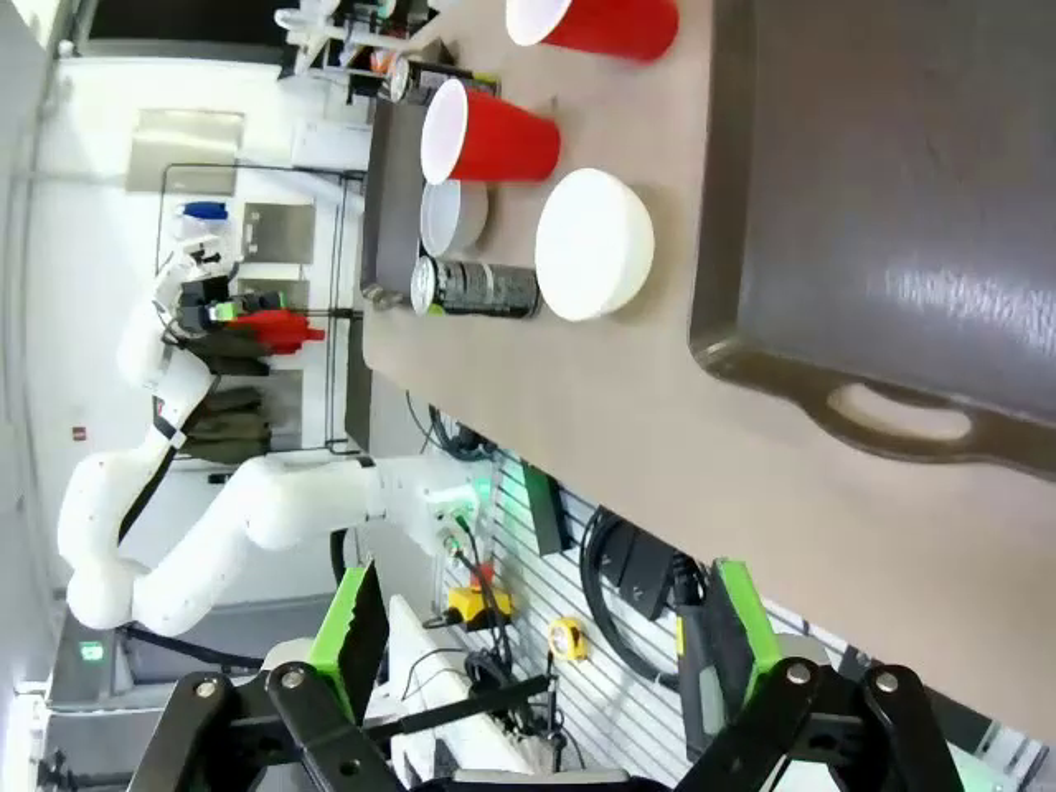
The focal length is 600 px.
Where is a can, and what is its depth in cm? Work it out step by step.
Position in the image: (446, 287)
Opposite edges: (475, 314), (477, 263)
Size in pixels = √((477 - 475)² + (314 - 263)²) = 51 px
True size ≈ 4.6 cm
Distance = focal length · true size / size in pixels = 600 · 4.6 / 51 = 54.1 cm
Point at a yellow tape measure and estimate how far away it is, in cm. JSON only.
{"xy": [566, 639], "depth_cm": 76.9}
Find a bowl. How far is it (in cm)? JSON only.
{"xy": [596, 243], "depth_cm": 40.7}
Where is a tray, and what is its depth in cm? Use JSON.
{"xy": [878, 215], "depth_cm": 27.3}
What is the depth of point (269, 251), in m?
3.65
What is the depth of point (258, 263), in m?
3.62
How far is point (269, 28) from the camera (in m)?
3.22
